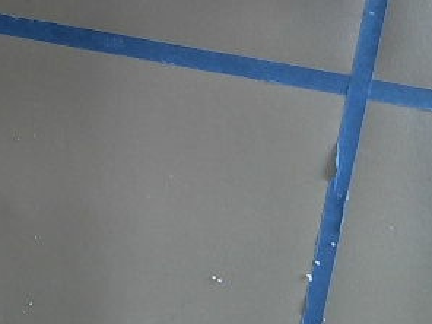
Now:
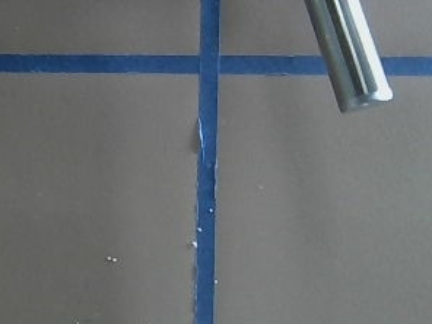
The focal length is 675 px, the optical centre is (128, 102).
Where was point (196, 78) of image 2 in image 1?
[342, 99]
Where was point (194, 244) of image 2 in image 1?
[309, 277]
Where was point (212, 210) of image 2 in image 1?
[334, 244]
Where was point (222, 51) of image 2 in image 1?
[376, 75]
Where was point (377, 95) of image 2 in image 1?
out of view
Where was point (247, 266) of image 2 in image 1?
[361, 308]
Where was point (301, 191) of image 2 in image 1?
out of view
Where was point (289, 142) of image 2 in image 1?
[430, 184]
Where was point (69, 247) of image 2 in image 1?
[171, 258]
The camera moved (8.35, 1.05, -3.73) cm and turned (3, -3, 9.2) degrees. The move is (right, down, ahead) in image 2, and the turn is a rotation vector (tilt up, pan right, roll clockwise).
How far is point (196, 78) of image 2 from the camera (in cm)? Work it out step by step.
Match in image 1: (342, 99)
Lens distortion: small
Without the rotation = (342, 99) rotated by (-3, 3, -9.2) degrees = (381, 97)
Shift in x = 381 - 196 = 185 px
Pixels from centre = 381 - 128 = 253 px
Depth = (focal length * move right - pixels from centre * move ahead) / shift = (675 * 8.35 - 253 * (-3.73)) / 185 = (5636.25 - (-943.69)) / 185 = 6579.94 / 185 = 35.6 cm
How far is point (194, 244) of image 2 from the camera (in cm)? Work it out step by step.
Match in image 1: (309, 277)
Lens distortion: small
Without the rotation = (309, 277) rotated by (-3, 3, -9.2) degrees = (380, 283)
Shift in x = 380 - 194 = 186 px
Pixels from centre = 380 - 128 = 252 px
Depth = (focal length * move right - pixels from centre * move ahead) / shift = (675 * 8.35 - 252 * (-3.73)) / 186 = (5636.25 - (-939.96)) / 186 = 6576.21 / 186 = 35.4 cm
